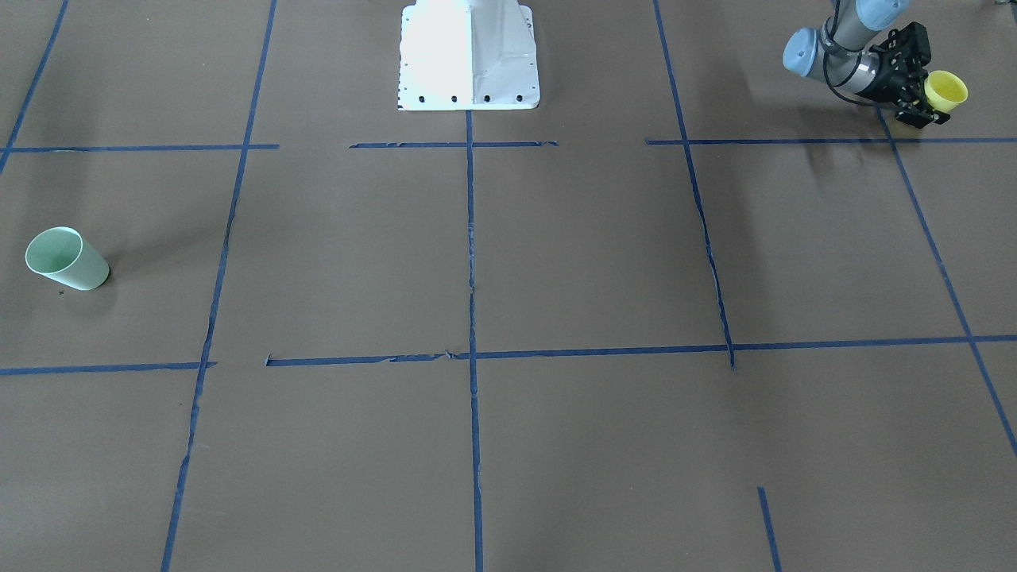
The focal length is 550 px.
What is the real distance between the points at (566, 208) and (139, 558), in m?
0.791
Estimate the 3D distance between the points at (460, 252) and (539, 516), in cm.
42.5
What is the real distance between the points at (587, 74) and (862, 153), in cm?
53.6
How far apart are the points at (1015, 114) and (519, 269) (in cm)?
105.3
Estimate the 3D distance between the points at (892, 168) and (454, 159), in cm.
81.1
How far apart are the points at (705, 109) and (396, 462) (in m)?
0.850
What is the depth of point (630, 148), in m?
1.013
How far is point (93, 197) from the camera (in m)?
0.919
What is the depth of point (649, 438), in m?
0.797
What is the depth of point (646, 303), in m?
0.886
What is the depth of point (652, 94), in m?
1.067
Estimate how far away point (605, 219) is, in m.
0.947
